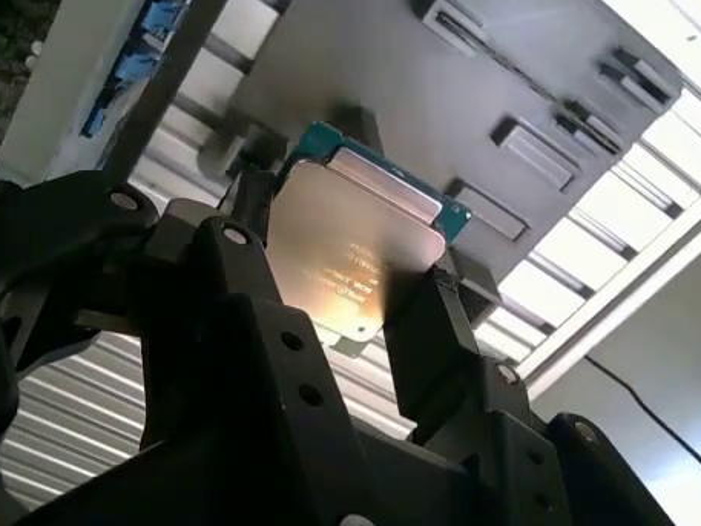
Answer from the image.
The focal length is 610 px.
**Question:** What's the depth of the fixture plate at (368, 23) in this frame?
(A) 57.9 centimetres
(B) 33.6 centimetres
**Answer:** (B)

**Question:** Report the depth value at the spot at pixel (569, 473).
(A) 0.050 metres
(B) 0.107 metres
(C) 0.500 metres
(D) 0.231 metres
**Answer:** (B)

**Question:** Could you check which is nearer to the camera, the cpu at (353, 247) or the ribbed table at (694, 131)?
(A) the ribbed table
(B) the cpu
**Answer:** (B)

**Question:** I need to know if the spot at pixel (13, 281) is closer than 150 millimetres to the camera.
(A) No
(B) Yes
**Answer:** (B)

